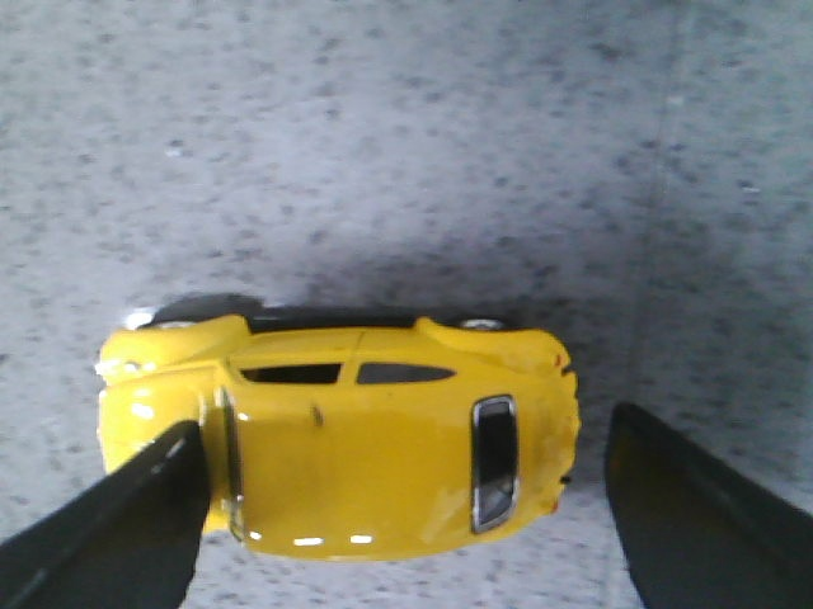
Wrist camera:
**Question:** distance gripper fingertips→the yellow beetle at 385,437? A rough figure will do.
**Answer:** ~1 centimetre

